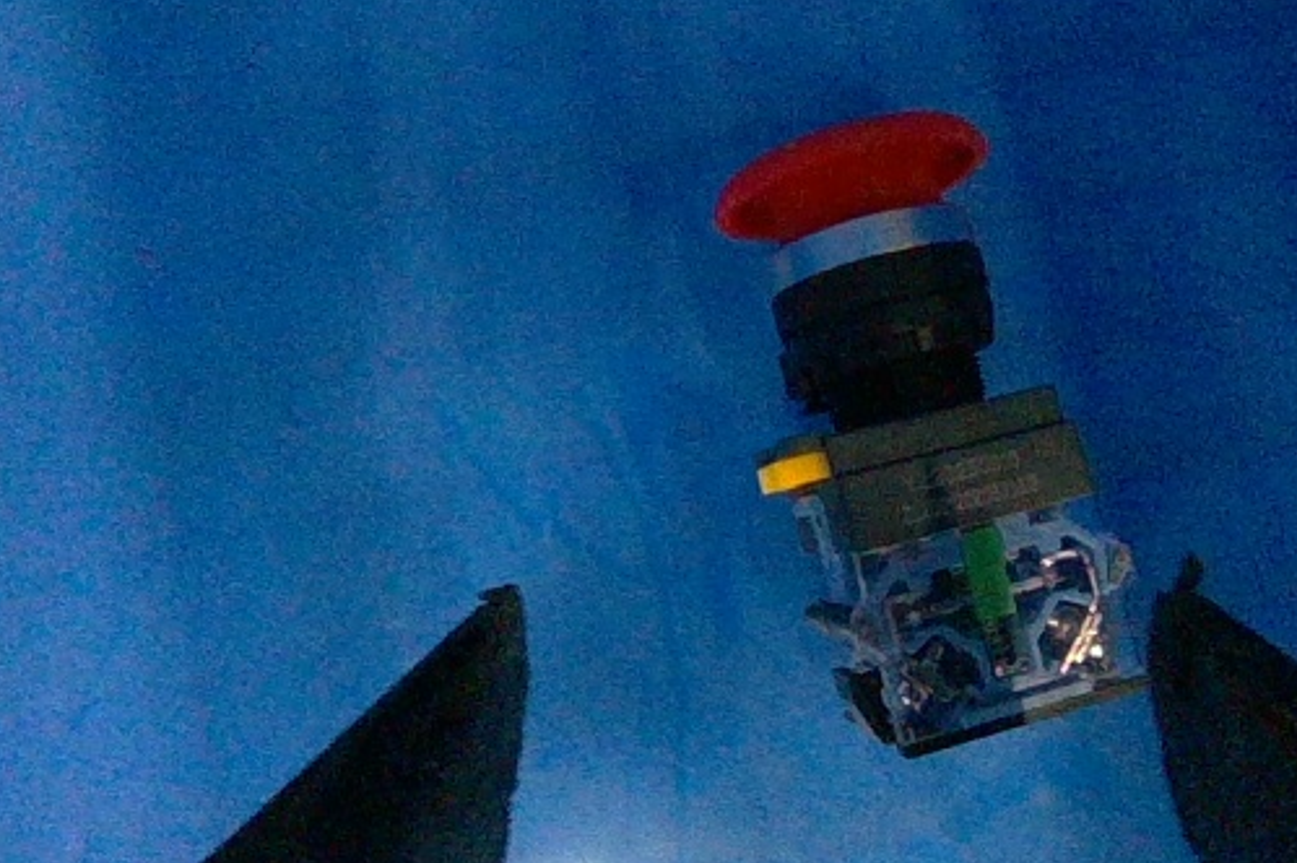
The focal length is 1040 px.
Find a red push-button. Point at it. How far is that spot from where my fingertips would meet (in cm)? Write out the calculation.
Where the fingertips would meet: pixel (828, 630), depth ≈ 10.0 cm
Red push-button: pixel (882, 178), depth ≈ 14.6 cm
Ahead = object depth - fingertip depth = 14.6 - 10.0 = 4.6 cm
Right of the fingertips ≈ 1.1 cm
Down from the fingertips ≈ -5.4 cm
Total distance = √(ahead² + right² + down²) = √(4.6² + 1.1² + (-5.4)²) = 7.2 cm
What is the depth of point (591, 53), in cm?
18.7
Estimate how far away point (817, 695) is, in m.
0.166
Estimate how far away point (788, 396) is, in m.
0.171
